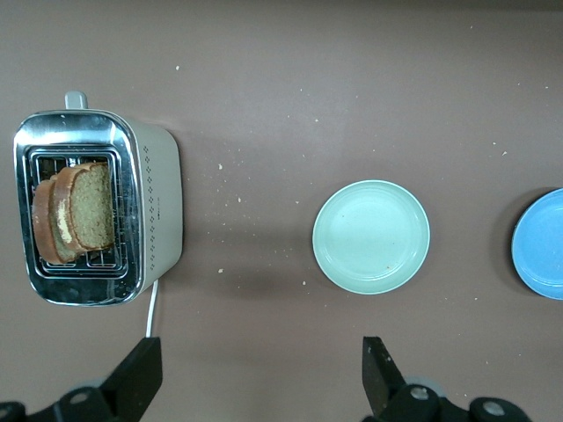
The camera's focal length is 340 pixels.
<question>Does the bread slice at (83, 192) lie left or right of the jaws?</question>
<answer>Left.</answer>
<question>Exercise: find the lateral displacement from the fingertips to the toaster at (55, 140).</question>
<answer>Left: 26.5 cm.</answer>
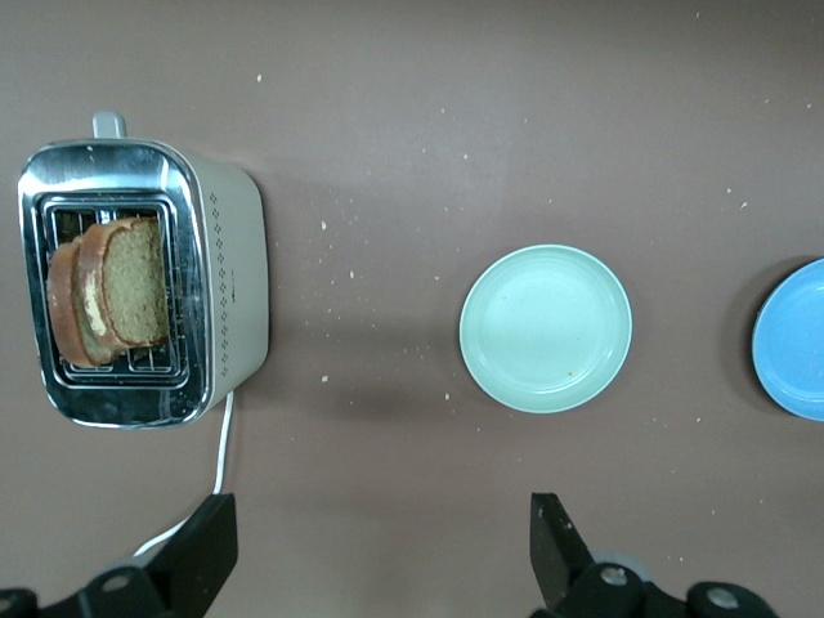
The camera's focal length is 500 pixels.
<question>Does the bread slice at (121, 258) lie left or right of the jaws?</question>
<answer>Left.</answer>
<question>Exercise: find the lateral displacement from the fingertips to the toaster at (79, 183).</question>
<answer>Left: 26.4 cm.</answer>
